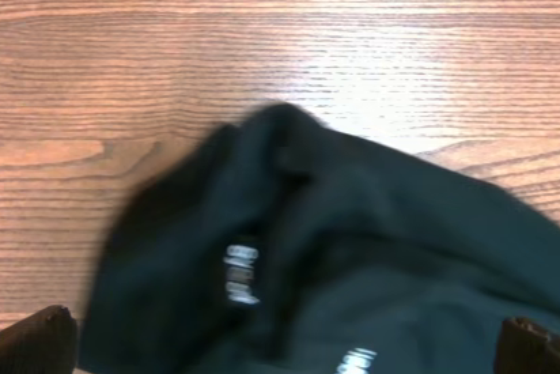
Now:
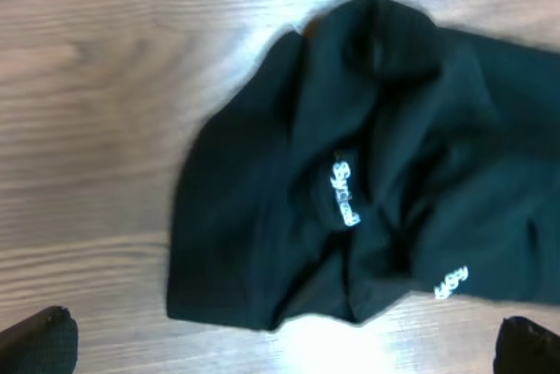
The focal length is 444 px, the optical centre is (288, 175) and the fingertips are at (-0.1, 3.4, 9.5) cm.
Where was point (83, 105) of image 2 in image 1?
[98, 191]
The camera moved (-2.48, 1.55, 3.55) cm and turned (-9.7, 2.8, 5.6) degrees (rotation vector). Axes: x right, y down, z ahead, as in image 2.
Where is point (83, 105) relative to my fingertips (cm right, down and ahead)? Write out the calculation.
Same point in image 1: (98, 191)
Lens distortion: small
Corrected for the turn = (98, 191) rotated by (9.7, -2.8, -5.6) degrees = (70, 135)
Disparity in y = 135 - 105 = 30 px
Pixels from centre = 135 - 175 = -40 px
Depth = (focal length × move down - pixels from centre × move ahead) / disparity = (444 × 1.55 - (-40) × 3.55) / 30 = (688.2 - (-142)) / 30 = 830.2 / 30 = 27.7 cm
Right of the camera = (x - centre x) × depth / focal length = (83 - 288) × 27.7 / 444 = -12.8 cm
Down from the camera = (y - centre y) × depth / focal length = (105 - 175) × 27.7 / 444 = -4.4 cm
From the fingertips = (right, down, depth) - fingertips = (-12.8, -4.4, 27.7) - (-0.1, 3.4, 9.5) = (-12.7, -7.8, 18.2) cm
Would closing now pinch that exact spot? no
